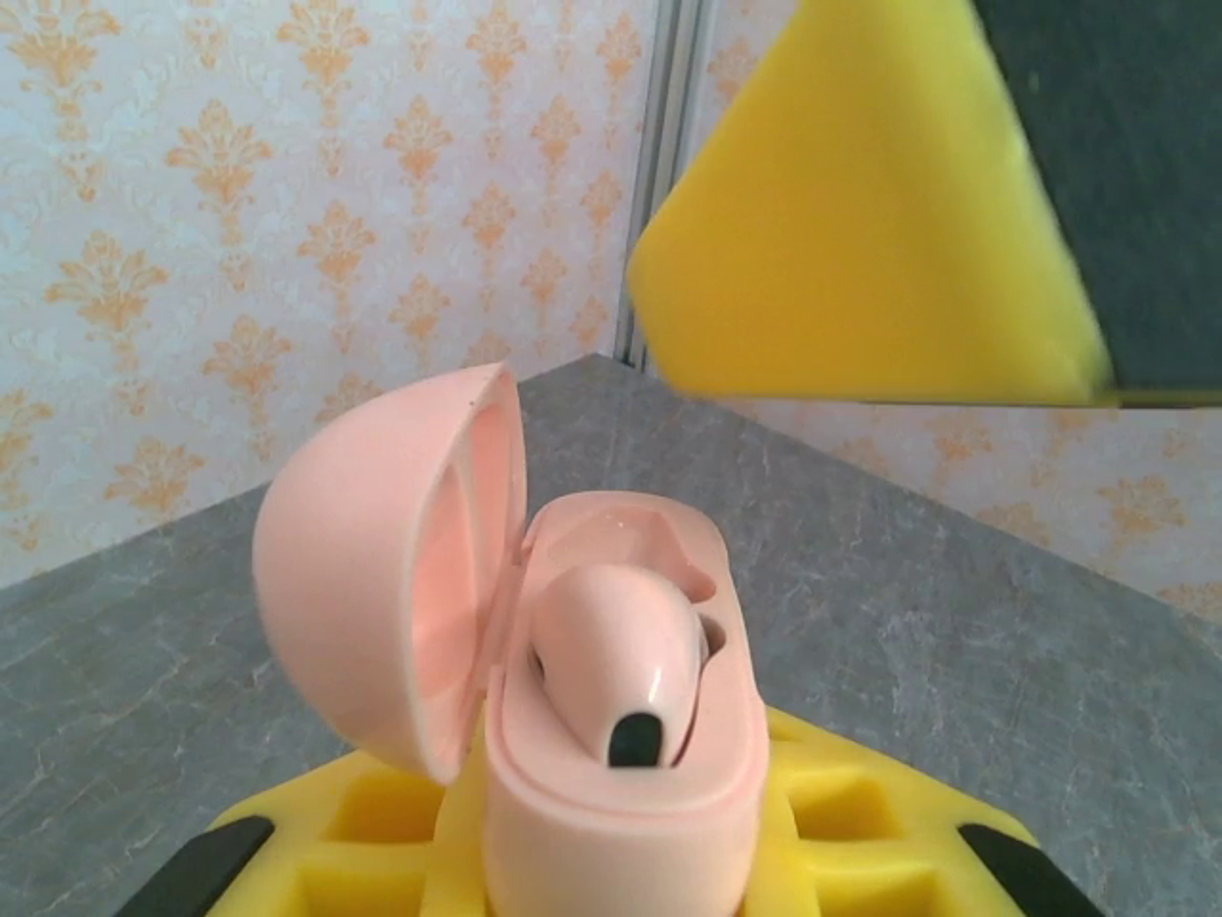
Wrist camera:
To set a cup down right next to the pale pink charging case seen at x=401, y=577, which side of the image should it go on, left or right?
(A) right
(B) left
Answer: (B) left
Dragging the pale pink charging case seen at x=401, y=577 to the right in the image: away from the centre or toward the centre?
(A) toward the centre
(B) away from the centre
Answer: (A) toward the centre
